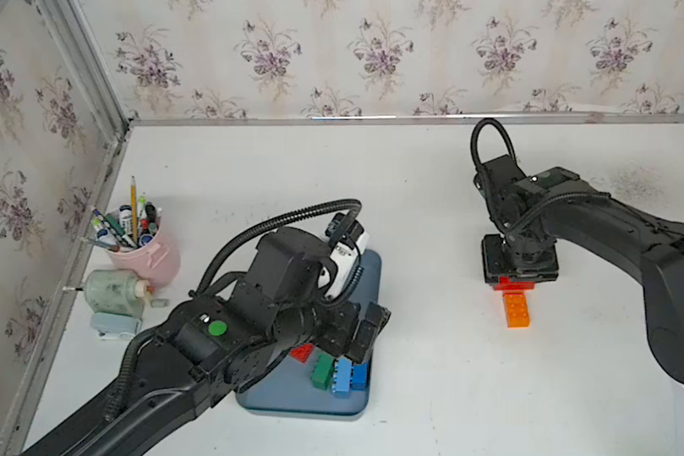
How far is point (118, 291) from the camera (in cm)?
90.1
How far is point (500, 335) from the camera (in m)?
0.941
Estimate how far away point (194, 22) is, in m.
1.114
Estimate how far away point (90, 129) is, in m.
1.196
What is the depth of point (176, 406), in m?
0.490
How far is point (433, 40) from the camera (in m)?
1.153
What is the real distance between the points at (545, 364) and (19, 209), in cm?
84.4
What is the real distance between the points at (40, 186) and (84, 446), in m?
0.690
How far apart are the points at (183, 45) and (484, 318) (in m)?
0.728
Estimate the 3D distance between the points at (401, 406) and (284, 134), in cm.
58.8
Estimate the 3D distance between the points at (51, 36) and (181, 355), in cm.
79.1
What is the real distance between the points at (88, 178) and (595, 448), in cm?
99.6
